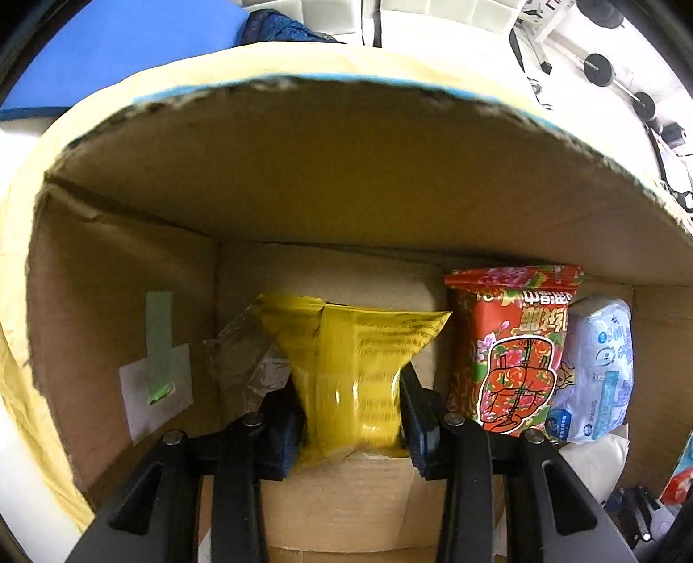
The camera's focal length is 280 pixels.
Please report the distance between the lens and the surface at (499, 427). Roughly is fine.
11 centimeters

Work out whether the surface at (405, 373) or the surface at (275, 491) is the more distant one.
the surface at (275, 491)

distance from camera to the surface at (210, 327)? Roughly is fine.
12 centimeters

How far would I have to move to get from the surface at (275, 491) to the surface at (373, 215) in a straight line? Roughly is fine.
17 centimeters

